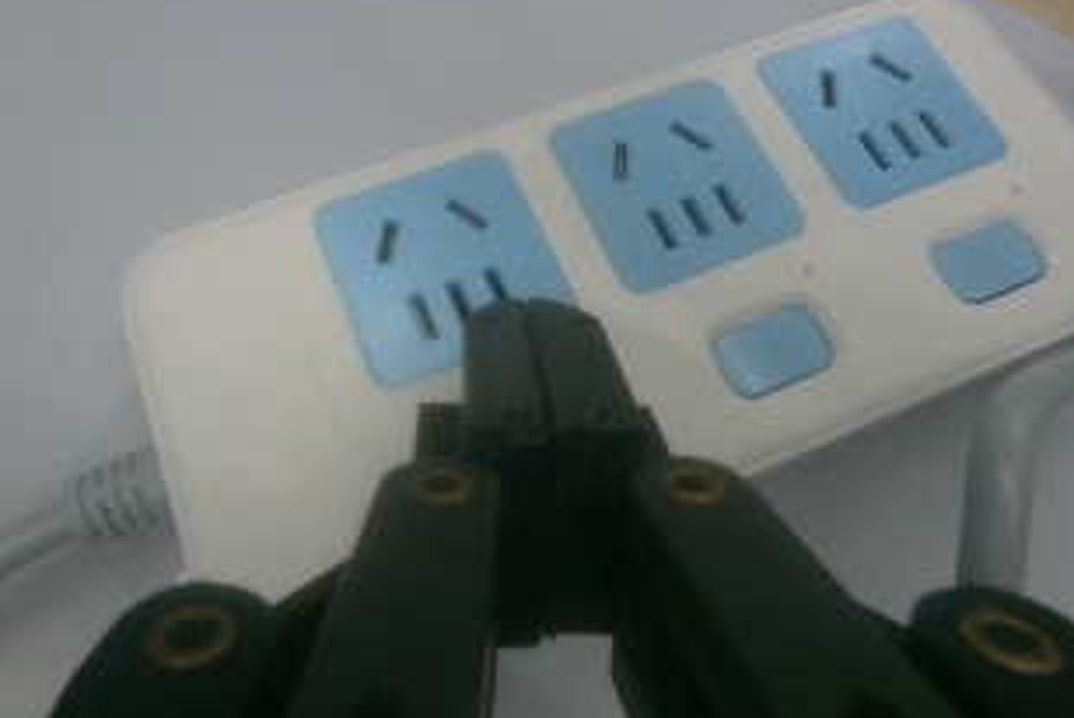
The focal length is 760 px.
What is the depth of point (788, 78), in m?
0.137
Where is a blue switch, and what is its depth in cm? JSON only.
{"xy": [771, 351], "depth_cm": 11.8}
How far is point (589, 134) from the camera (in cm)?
13.2
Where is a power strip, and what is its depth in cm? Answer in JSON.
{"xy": [827, 211], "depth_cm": 12.7}
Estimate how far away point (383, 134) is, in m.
0.169
